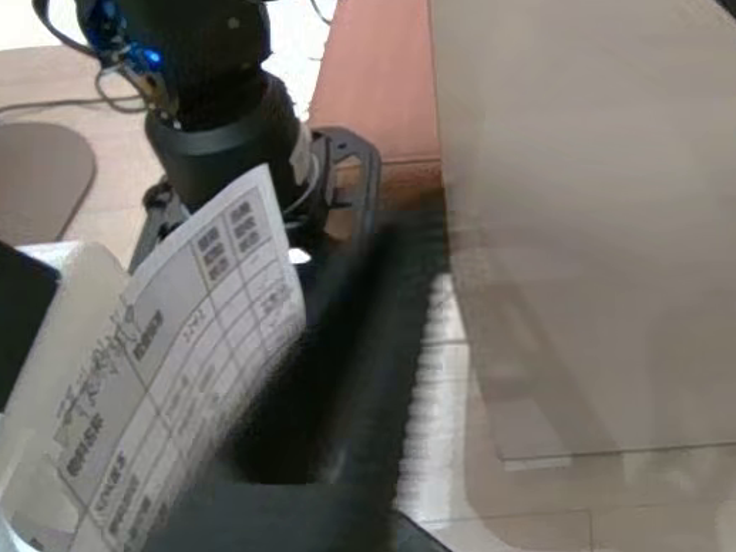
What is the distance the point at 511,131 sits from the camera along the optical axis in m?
0.734

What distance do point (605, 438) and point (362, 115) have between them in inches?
18.71

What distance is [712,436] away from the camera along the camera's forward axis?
1008mm

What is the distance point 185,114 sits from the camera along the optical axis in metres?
0.511

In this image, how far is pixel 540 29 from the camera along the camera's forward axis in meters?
0.666

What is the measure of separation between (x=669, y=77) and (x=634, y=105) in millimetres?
37

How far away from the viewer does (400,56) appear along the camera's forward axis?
85.5cm

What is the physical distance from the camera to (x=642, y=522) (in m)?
0.973

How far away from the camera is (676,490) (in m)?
0.979

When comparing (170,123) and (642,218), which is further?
(642,218)

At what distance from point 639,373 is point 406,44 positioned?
0.412m

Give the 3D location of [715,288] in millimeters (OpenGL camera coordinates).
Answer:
(334, -12, -844)

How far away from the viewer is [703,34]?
0.656 m

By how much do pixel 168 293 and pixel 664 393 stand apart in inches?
30.80

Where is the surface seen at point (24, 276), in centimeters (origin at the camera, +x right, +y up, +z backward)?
(-7.8, 0.0, -24.1)

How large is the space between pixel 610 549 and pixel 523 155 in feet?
1.547

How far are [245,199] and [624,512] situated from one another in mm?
802

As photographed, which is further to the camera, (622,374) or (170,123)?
(622,374)

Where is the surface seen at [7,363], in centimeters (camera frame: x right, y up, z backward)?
(-7.8, -1.9, -22.8)

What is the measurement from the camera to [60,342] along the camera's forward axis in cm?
24.2

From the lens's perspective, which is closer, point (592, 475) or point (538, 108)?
point (538, 108)
